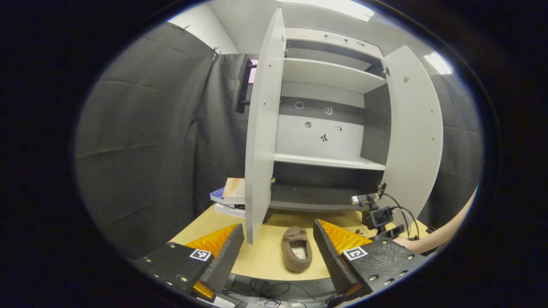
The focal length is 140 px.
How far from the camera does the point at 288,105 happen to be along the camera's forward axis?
0.70m

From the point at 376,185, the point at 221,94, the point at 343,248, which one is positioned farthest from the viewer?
the point at 221,94

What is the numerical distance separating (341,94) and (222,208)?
96.5cm

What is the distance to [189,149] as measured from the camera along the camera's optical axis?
977 millimetres

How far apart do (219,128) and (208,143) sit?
0.590ft

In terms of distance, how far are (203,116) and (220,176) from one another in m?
0.60

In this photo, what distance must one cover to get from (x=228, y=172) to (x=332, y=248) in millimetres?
1103

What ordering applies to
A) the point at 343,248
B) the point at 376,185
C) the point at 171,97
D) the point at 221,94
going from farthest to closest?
the point at 221,94
the point at 171,97
the point at 376,185
the point at 343,248

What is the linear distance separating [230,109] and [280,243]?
3.444 ft

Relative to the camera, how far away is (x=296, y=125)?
716 millimetres

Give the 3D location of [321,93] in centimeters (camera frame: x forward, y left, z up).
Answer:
(66.3, -26.2, 38.2)

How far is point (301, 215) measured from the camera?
22.90 inches

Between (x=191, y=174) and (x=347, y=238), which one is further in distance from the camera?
(x=191, y=174)

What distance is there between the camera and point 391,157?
395 millimetres

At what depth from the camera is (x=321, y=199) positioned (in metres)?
0.55

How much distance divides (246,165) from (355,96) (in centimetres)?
78.7

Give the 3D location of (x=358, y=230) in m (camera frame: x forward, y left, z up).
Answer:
(0.435, -0.372, -0.385)

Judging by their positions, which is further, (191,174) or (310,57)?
(191,174)

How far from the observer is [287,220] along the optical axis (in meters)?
0.54

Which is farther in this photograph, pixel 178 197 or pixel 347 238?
pixel 178 197

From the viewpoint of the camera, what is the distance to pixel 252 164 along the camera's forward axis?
0.22 metres

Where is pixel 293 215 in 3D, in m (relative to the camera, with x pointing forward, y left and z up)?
(0.584, -0.089, -0.328)

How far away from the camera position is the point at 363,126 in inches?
26.23
